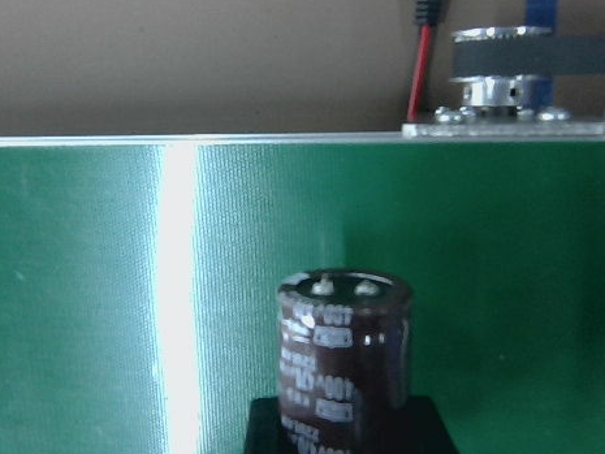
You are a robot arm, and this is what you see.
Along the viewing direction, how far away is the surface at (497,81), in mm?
Approximately 169 millimetres.

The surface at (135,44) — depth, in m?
Approximately 0.232 metres.

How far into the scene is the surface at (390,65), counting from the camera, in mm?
It's roughly 213 millimetres from the lens.

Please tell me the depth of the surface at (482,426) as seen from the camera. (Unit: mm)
About 171 millimetres.

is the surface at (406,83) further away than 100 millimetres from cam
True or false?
true

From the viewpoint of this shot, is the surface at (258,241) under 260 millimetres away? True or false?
true

